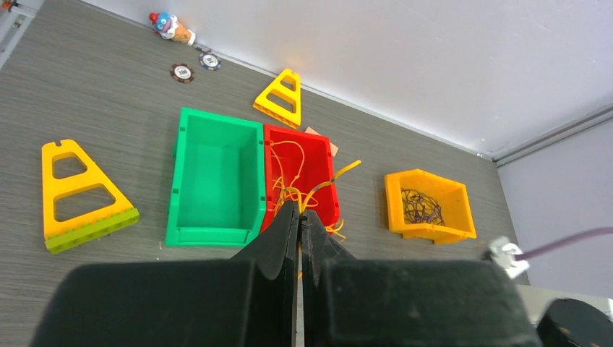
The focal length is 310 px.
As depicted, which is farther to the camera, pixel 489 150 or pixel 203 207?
pixel 489 150

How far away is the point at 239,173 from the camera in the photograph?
514 millimetres

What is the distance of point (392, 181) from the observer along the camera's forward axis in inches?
24.71

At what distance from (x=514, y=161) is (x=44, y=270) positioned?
1.098 m

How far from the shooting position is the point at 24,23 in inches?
17.82

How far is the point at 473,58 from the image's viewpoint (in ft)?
2.050

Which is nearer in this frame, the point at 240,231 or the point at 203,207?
the point at 240,231

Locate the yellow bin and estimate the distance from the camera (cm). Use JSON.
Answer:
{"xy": [463, 210], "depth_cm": 65.0}

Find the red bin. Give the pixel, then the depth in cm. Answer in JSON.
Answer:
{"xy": [322, 155], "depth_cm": 53.2}

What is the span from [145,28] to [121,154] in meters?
0.251

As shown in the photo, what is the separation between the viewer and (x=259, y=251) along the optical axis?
0.285 feet

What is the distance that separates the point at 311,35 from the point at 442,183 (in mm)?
396

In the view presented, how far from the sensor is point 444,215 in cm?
68.1

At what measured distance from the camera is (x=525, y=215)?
86.9 centimetres

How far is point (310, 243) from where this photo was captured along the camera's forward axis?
9.3 centimetres

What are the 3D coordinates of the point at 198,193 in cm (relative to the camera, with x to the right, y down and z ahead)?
(-16.3, 2.9, 47.0)

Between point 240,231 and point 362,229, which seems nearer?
point 240,231

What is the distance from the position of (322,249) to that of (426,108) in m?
0.754

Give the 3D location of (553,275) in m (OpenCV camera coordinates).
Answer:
(0.624, 0.255, 0.781)

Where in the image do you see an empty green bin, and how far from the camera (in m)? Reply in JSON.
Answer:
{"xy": [216, 181], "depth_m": 0.490}

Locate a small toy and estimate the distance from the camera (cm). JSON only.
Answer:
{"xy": [171, 25], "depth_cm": 53.3}
